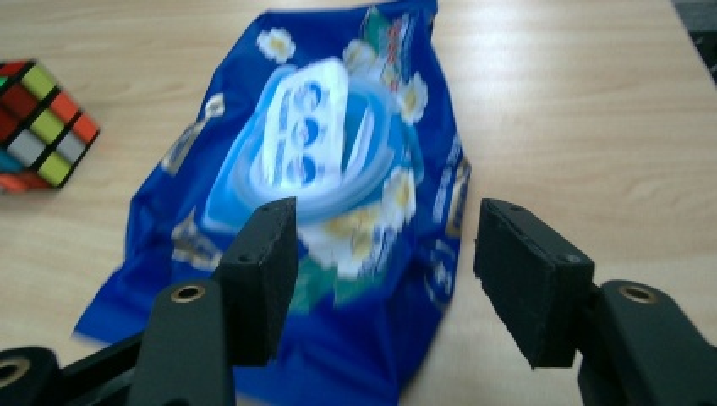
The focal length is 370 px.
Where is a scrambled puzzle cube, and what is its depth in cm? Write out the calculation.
Pixel: (48, 131)
Edge pixels: (49, 75), (49, 186)
Apparent size = 186 - 75 = 111 px
Physical size: about 6.7 cm
Distance from the camera = focal length * physical size / apparent size = 370 * 6.7 / 111 = 22.3 cm
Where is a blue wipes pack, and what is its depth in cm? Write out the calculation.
Pixel: (325, 126)
Edge pixels: (182, 134), (457, 253)
Apparent size = sqrt((457 - 182)^2 + (253 - 134)^2) = 300 px
Physical size: about 14.4 cm
Distance from the camera = focal length * physical size / apparent size = 370 * 14.4 / 300 = 17.8 cm
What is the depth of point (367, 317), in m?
0.13
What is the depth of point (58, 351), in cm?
16.5
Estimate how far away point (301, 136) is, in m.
0.17
